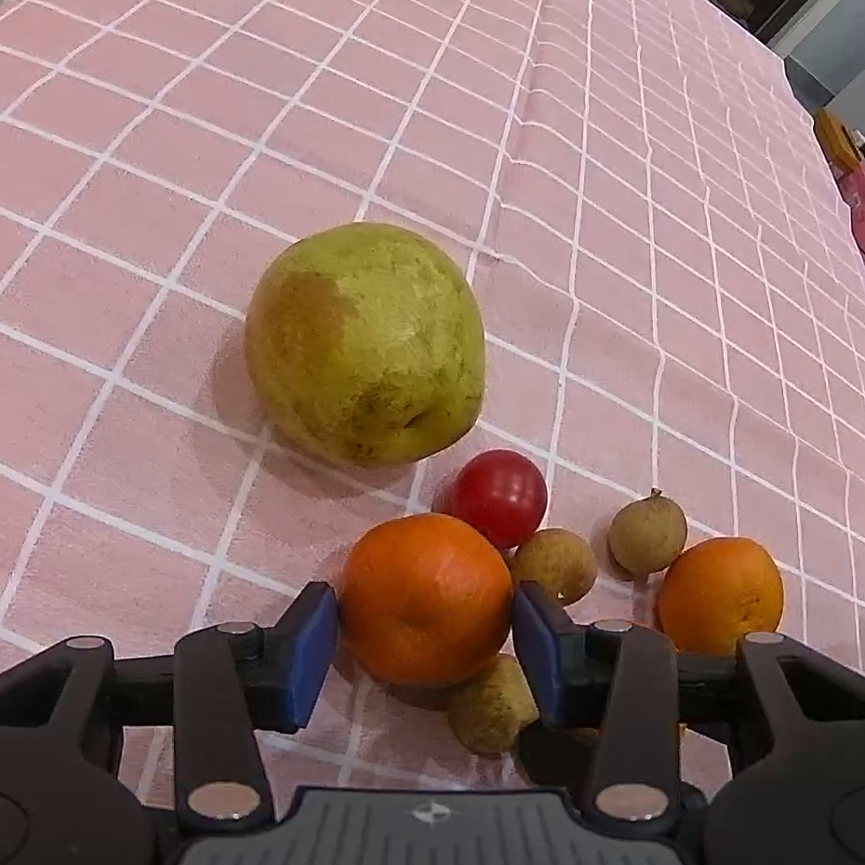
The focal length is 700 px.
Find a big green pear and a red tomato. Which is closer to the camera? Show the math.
Big green pear: at (364, 343), depth ~ 15.6 cm
Red tomato: at (500, 497), depth ~ 19.6 cm
Comparison: 15.6 < 19.6
Closer: big green pear
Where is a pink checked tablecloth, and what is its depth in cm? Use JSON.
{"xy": [55, 278], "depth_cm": 18.5}
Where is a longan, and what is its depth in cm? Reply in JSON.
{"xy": [492, 703], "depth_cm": 16.6}
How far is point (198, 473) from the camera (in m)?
0.18
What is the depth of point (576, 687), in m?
0.10
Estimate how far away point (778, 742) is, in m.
0.07
